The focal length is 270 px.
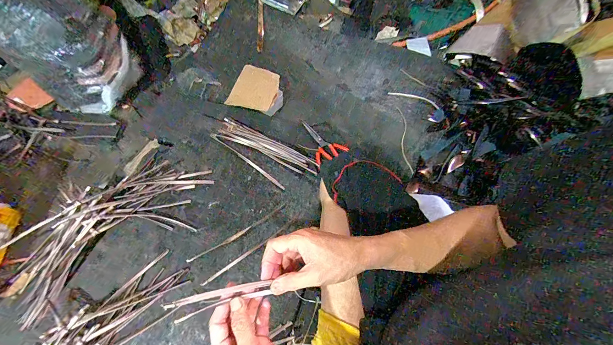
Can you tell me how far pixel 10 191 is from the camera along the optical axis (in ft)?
2.052

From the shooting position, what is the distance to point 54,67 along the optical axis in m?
0.677

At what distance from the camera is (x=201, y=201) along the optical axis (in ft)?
1.984

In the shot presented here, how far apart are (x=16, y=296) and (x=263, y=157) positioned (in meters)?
0.559

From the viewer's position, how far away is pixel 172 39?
2.918ft

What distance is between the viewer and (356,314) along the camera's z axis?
451 millimetres

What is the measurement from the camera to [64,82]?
688mm

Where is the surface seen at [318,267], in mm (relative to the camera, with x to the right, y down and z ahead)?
(15, 115, 327)

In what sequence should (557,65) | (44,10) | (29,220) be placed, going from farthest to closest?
(557,65) > (44,10) > (29,220)

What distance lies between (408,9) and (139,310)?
4.197ft

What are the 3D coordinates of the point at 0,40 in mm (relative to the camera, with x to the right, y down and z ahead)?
(-777, -335, 685)

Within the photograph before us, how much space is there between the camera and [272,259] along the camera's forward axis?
0.358m

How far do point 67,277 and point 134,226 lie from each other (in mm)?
148

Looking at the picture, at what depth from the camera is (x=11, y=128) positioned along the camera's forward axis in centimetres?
69.7

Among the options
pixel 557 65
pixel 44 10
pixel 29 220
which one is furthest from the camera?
pixel 557 65

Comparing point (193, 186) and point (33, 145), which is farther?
point (33, 145)

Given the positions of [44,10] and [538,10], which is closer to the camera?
[44,10]

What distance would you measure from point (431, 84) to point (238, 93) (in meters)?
0.560

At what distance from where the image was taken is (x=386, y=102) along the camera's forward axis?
793 mm

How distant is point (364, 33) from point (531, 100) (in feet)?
1.919

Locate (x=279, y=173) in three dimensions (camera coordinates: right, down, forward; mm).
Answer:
(-66, 3, 653)

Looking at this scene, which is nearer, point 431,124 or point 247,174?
point 247,174

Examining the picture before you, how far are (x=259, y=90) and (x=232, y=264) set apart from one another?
44.4 centimetres
